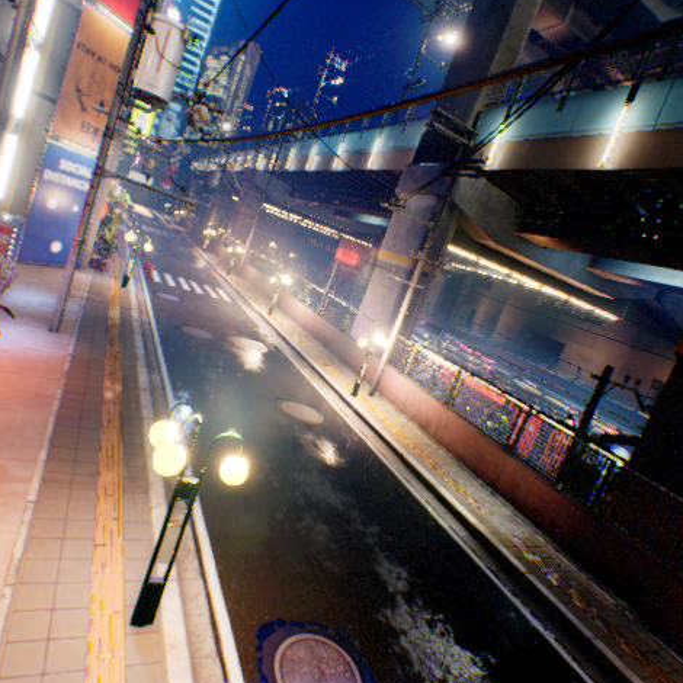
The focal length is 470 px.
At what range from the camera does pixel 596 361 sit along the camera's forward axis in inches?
2207

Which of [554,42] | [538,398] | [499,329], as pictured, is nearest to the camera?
[554,42]

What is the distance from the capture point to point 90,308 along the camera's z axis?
14417mm

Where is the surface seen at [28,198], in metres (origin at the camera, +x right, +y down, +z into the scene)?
(-10.88, -5.00, 15.82)

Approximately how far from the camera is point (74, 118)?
626 inches

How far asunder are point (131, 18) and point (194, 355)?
41.6 feet

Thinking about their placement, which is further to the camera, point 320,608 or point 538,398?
point 538,398

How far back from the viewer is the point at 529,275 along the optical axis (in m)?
24.0

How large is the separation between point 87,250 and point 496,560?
18.5m

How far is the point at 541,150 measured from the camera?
15987 mm

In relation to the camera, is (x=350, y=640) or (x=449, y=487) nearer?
(x=350, y=640)

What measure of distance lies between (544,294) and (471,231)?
1915 inches

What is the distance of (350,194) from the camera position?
35.8 metres

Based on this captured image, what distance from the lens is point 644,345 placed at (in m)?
51.8

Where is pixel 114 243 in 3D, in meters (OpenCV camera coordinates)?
(-10.04, -4.37, 20.24)

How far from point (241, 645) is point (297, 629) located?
769mm

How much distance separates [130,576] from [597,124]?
54.4 ft

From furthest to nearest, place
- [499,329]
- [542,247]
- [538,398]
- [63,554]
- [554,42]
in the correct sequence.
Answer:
1. [499,329]
2. [538,398]
3. [554,42]
4. [542,247]
5. [63,554]

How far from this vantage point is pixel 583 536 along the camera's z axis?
9878 mm

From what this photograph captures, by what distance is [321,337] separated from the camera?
21.8 meters

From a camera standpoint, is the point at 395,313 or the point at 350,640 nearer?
the point at 350,640

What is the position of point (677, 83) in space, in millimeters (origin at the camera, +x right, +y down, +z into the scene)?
(9149, -7032, 12375)

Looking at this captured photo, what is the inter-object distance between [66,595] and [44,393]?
4825 mm
